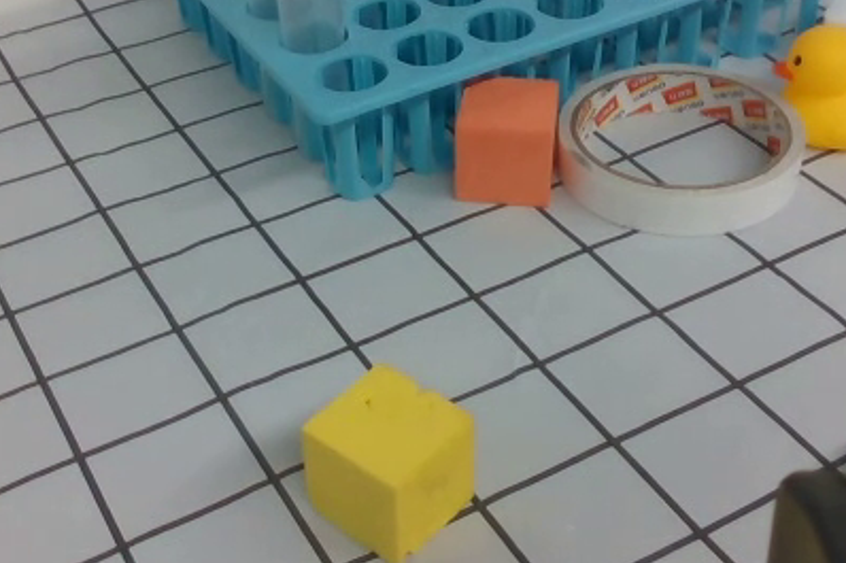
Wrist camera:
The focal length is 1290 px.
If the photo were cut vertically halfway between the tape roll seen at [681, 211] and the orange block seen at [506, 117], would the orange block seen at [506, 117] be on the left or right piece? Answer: left
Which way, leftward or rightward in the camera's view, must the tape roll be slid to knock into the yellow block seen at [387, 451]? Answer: leftward
